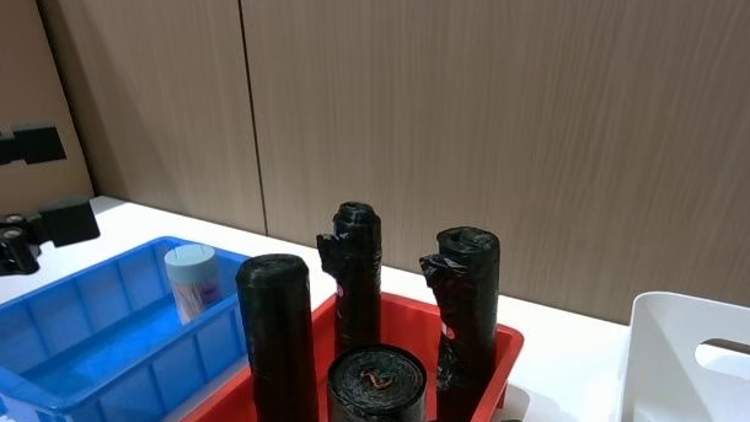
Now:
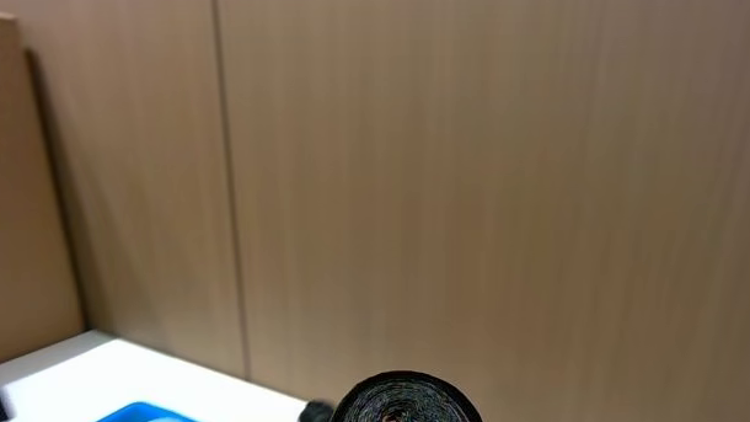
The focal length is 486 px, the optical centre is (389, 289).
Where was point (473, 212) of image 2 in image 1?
[507, 26]
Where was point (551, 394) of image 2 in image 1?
[576, 223]
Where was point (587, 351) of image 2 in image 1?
[616, 174]
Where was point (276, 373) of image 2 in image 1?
[295, 225]
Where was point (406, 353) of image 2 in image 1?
[429, 192]
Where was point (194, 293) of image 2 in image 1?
[208, 146]
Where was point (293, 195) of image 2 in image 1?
[311, 23]
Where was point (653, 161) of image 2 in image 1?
out of view
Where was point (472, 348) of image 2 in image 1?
[498, 181]
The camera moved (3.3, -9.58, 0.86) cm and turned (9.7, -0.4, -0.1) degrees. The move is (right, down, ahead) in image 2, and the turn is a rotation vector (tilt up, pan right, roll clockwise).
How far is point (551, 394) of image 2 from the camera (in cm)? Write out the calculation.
In image 1: (576, 223)
Lens distortion: small
Corrected for the turn = (576, 223) rotated by (-9.7, 0.4, 0.1) degrees = (578, 306)
Shift in y = 306 - 394 = -88 px
Pixels from centre = 306 - 289 = 17 px
Depth = (focal length * move down - pixels from centre * move ahead) / shift = (486 * (-9.58) - 17 * 0.86) / (-88) = (-4655.88 - 14.62) / (-88) = -4670.5 / (-88) = 53.1 cm
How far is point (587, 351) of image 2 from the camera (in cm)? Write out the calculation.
In image 1: (616, 174)
Lens distortion: small
Corrected for the turn = (616, 174) rotated by (-9.7, 0.4, 0.1) degrees = (615, 258)
Shift in y = 258 - 351 = -93 px
Pixels from centre = 258 - 289 = -31 px
Depth = (focal length * move down - pixels from centre * move ahead) / shift = (486 * (-9.58) - (-31) * 0.86) / (-93) = (-4655.88 - (-26.66)) / (-93) = -4629.22 / (-93) = 49.8 cm
